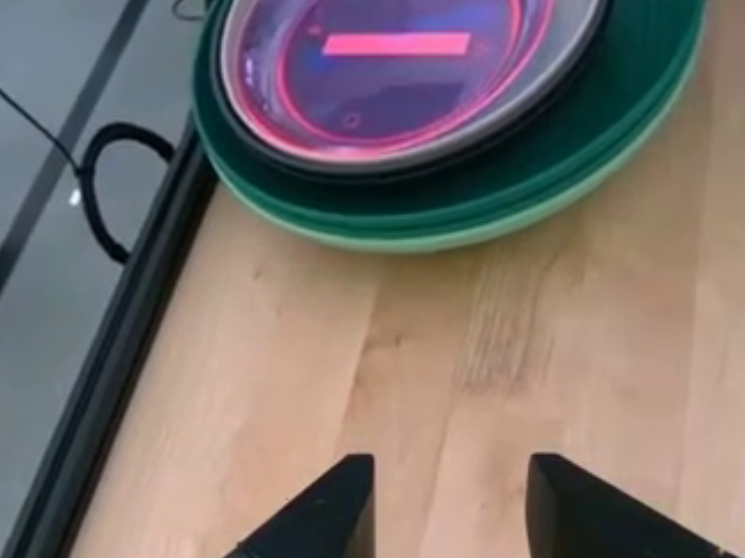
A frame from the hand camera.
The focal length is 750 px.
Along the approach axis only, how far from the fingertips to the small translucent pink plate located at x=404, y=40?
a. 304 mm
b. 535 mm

a

